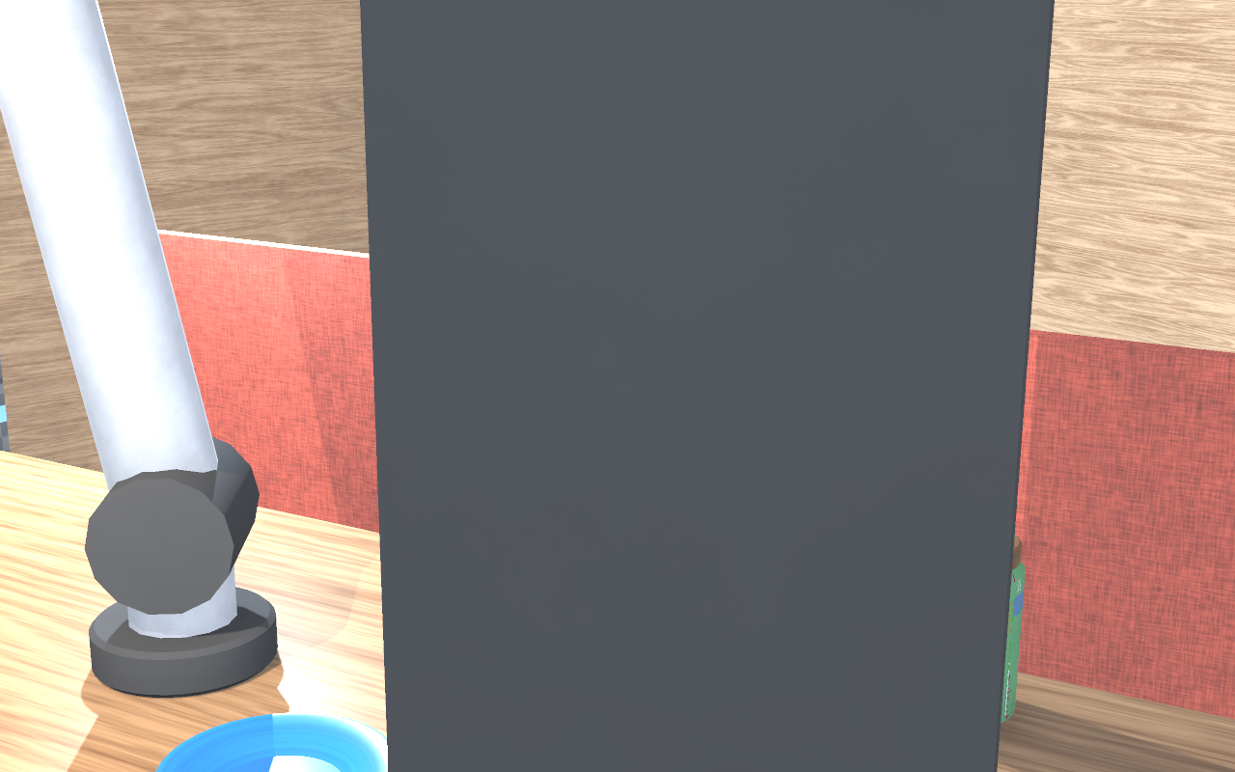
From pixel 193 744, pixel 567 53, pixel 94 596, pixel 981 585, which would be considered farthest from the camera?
pixel 94 596

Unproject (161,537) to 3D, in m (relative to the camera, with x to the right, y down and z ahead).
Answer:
(-0.317, 0.106, 1.099)

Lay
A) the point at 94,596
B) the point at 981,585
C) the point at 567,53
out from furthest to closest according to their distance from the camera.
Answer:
the point at 94,596 → the point at 981,585 → the point at 567,53

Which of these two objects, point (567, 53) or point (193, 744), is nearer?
point (567, 53)

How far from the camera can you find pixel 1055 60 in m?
3.934

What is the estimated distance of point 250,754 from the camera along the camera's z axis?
1.029m

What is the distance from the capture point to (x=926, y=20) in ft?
2.097

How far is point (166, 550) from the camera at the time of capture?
3.613 feet

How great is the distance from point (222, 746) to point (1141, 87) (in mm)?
3254

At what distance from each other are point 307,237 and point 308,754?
9.762 ft

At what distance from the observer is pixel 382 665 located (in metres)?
1.175

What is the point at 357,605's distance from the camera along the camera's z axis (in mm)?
1283

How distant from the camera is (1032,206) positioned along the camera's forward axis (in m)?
0.658

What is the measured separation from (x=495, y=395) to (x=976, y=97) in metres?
0.237

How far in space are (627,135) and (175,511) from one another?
572 mm

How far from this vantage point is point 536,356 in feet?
2.228

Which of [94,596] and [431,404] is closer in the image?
[431,404]

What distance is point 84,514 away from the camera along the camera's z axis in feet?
4.885

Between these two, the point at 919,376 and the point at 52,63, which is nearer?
the point at 919,376

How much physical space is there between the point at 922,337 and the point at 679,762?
0.741 feet

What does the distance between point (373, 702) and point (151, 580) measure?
0.581 feet

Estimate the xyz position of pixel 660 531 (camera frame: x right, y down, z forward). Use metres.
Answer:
(0.019, 0.064, 0.699)

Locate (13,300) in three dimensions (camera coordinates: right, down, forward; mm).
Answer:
(-1331, -188, 3477)
